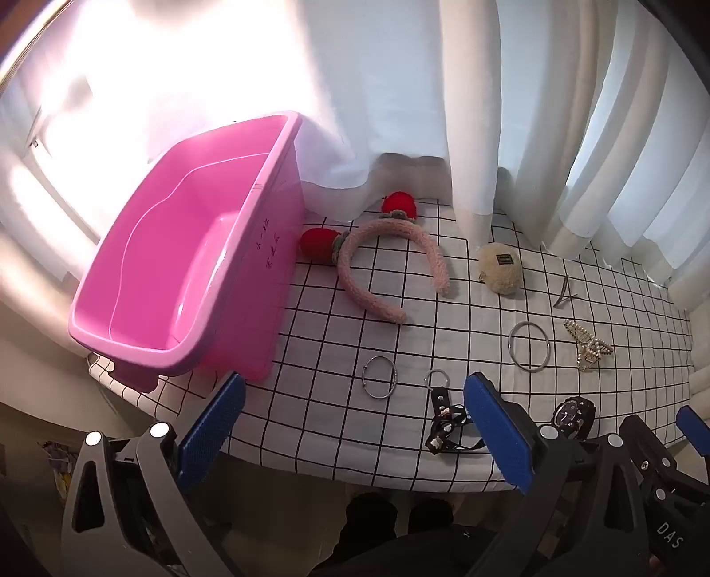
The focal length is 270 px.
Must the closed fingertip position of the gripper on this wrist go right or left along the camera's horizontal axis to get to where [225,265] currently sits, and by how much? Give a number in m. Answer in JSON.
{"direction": "left", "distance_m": 0.097}

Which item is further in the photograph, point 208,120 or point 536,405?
point 208,120

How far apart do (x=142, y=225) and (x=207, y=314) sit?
0.934ft

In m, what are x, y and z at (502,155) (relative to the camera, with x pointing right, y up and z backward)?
(0.231, 0.225, -0.344)

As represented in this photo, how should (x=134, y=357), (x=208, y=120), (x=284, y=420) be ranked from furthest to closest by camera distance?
(x=208, y=120), (x=284, y=420), (x=134, y=357)

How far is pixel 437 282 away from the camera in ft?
1.178

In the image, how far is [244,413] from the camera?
31.2 centimetres

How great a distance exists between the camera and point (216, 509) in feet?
2.652

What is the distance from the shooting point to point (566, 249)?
353 millimetres

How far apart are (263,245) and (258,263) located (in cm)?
2.3

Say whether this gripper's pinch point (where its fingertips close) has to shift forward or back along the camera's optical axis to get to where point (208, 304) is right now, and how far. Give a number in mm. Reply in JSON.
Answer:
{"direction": "forward", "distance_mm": 41}

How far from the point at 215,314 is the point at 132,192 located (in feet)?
1.002

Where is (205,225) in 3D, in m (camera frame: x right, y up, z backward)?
(-0.290, 0.139, -0.454)

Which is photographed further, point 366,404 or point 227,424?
point 366,404

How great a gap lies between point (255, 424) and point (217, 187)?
40.3cm

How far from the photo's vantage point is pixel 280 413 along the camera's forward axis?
31.1 cm

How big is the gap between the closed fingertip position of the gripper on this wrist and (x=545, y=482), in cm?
10.0

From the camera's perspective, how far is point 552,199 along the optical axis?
29.5 centimetres

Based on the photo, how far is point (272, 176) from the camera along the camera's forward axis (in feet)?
0.785

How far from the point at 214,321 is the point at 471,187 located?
1.081 ft

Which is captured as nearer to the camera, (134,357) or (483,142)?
(134,357)

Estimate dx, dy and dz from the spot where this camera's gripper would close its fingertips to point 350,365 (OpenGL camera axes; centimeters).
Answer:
(-0.7, -5.0, -20.5)

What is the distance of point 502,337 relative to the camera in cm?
33.1

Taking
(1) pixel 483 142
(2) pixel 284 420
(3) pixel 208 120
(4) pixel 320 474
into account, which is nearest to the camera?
(1) pixel 483 142

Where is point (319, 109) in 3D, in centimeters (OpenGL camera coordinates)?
(-4.6, 23.5, -28.1)

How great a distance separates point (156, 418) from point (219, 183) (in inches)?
16.22

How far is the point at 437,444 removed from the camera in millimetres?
252
